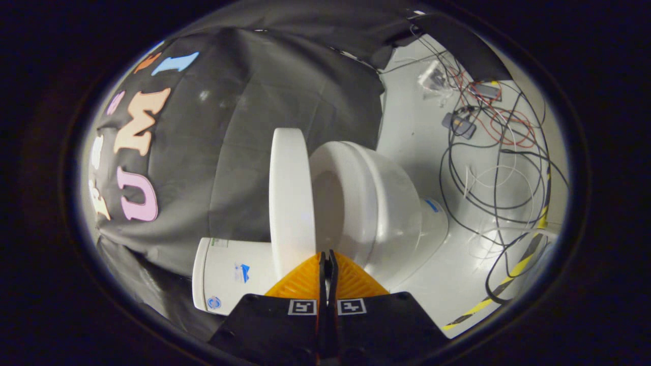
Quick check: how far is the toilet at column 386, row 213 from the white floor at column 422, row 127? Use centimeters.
52.7 cm.

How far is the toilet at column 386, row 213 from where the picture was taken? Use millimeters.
165 mm.

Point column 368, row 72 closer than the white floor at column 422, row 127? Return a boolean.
False

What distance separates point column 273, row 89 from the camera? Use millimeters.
559 mm.

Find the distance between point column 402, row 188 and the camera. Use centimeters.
19.6 cm.

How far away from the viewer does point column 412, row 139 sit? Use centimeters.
54.4 cm.

